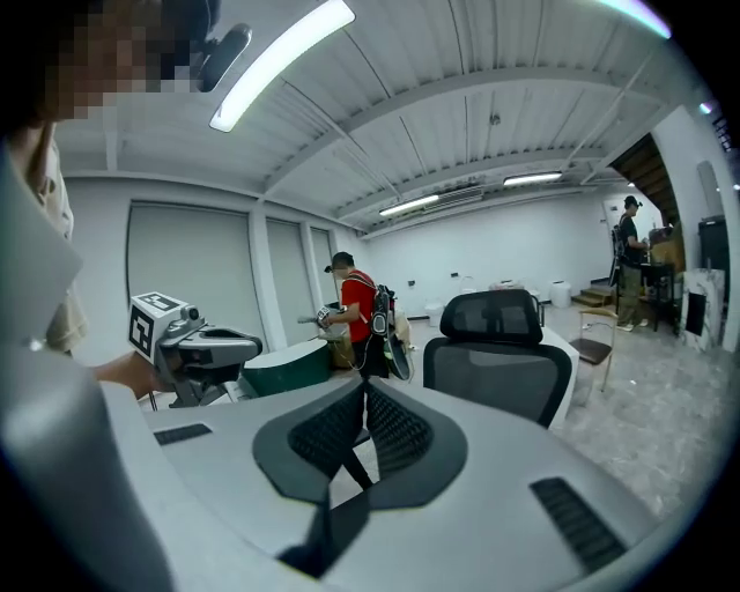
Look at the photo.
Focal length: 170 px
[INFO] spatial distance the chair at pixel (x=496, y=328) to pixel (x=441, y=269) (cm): 389
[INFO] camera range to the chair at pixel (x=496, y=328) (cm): 53
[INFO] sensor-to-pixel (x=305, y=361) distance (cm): 192
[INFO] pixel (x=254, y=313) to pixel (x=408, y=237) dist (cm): 380
